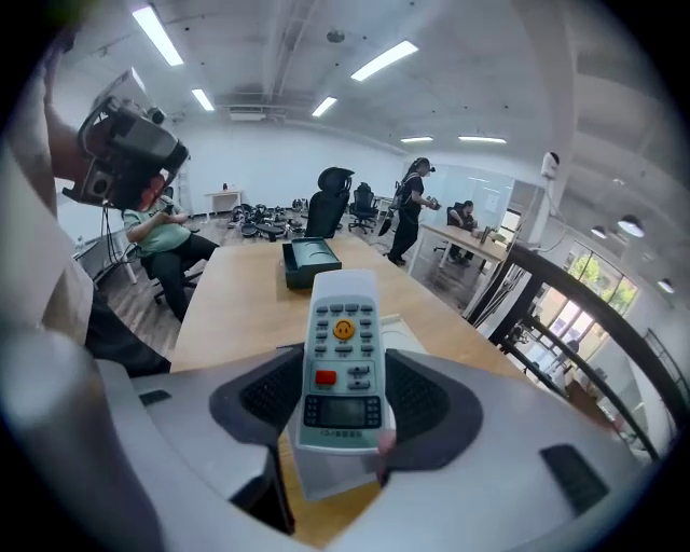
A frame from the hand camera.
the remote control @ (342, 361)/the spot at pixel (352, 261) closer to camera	the remote control @ (342, 361)
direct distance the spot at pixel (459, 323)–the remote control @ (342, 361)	20.6 inches
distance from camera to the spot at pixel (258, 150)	151.0 inches
